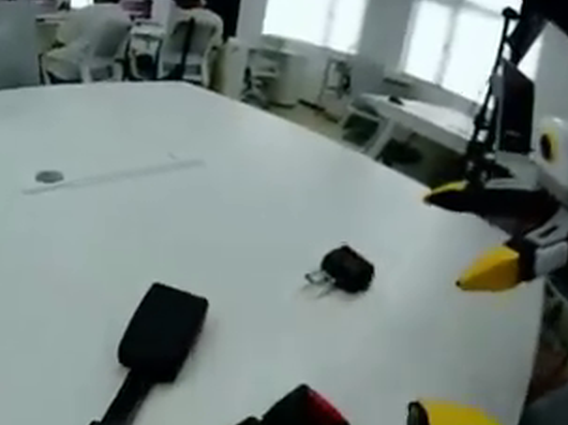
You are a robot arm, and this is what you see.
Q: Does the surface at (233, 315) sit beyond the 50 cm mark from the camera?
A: No.
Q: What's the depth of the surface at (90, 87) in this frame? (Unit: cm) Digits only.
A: 94.2
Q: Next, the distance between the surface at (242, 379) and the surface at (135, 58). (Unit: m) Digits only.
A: 3.181
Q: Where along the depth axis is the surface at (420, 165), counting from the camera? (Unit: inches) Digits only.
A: 96.8
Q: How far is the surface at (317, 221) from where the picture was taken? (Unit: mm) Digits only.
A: 540
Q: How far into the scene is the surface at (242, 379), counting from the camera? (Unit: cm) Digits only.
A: 27.5
